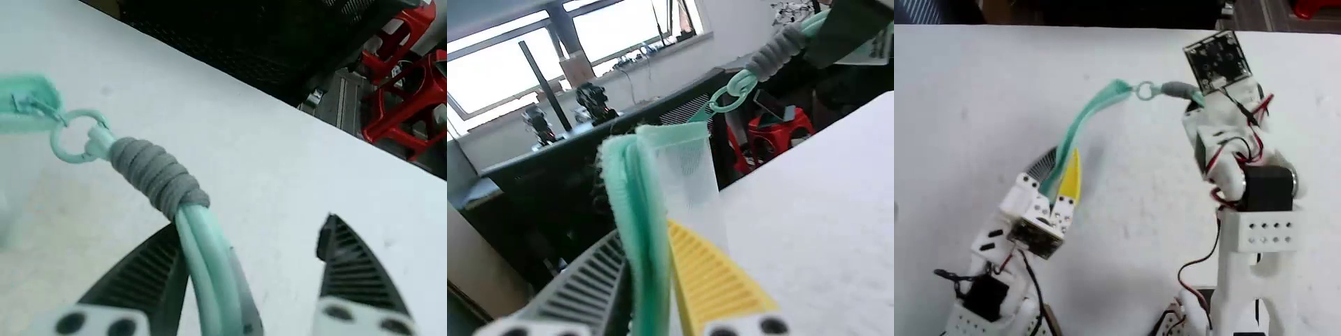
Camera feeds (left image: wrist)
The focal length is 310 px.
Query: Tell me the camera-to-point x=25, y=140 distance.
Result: 34.0 cm.
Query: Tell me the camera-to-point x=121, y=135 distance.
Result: 37.9 cm.
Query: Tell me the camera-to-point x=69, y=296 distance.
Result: 28.9 cm.
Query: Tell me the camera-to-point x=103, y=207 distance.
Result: 33.5 cm.
